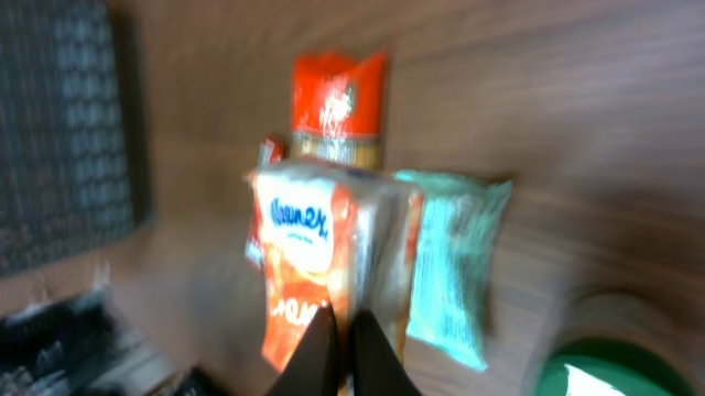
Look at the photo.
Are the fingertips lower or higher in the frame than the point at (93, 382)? Higher.
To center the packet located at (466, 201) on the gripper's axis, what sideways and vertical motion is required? Right by 7.6 cm; down by 2.9 cm.
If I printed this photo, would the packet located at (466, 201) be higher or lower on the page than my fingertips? Higher.
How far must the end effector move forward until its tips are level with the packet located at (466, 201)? 14.0 cm.
